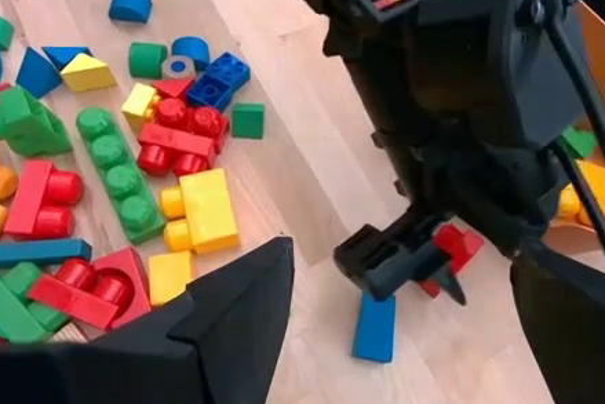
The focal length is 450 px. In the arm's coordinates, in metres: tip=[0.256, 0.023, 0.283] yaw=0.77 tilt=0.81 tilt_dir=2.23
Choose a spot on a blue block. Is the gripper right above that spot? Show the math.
Blue block: at (376, 324)
Spot straight below the gripper: (335, 348)
Error right in the picture ≈ 0.033 m
Error up in the picture ≈ 0.018 m
Picture right, in the arm's axes = (cos(yaw), sin(yaw)) = (cos(0.77), sin(0.77)) = (0.718, 0.696)
Picture up, in the arm's axes = (-sin(yaw), cos(yaw)) = (-0.696, 0.718)
Move = error right × picture right + error up × picture up = 0.033 × (0.718, 0.696) + 0.018 × (-0.696, 0.718) = (0.011, 0.036) m
Target = tip + move = (0.256, 0.023) + (0.011, 0.036) = (0.267, 0.059) m
Distance to move = √(0.011² + 0.036²) = 0.038 m
Lined up (within 0.02 m)? 0.038 ≥ 0.02, so no
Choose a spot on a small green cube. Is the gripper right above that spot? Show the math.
Small green cube: at (247, 112)
Spot straight below the gripper: (335, 348)
Error right in the picture ≈ -0.095 m
Error up in the picture ≈ 0.214 m
Picture right, in the arm's axes = (cos(yaw), sin(yaw)) = (cos(0.77), sin(0.77)) = (0.718, 0.696)
Picture up, in the arm's axes = (-sin(yaw), cos(yaw)) = (-0.696, 0.718)
Move = error right × picture right + error up × picture up = -0.095 × (0.718, 0.696) + 0.214 × (-0.696, 0.718) = (-0.217, 0.088) m
Target = tip + move = (0.256, 0.023) + (-0.217, 0.088) = (0.039, 0.111) m
Distance to move = √((-0.217)² + 0.088²) = 0.234 m
Lined up (within 0.02 m)? 0.234 ≥ 0.02, so no
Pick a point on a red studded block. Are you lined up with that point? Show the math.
Red studded block: at (51, 186)
Spot straight below the gripper: (335, 348)
Error right in the picture ≈ -0.240 m
Error up in the picture ≈ 0.117 m
Picture right, in the arm's axes = (cos(yaw), sin(yaw)) = (cos(0.77), sin(0.77)) = (0.718, 0.696)
Picture up, in the arm's axes = (-sin(yaw), cos(yaw)) = (-0.696, 0.718)
Move = error right × picture right + error up × picture up = -0.240 × (0.718, 0.696) + 0.117 × (-0.696, 0.718) = (-0.254, -0.083) m
Target = tip + move = (0.256, 0.023) + (-0.254, -0.083) = (0.002, -0.060) m
Distance to move = √((-0.254)² + (-0.083)²) = 0.267 m
Lined up (within 0.02 m)? 0.267 ≥ 0.02, so no
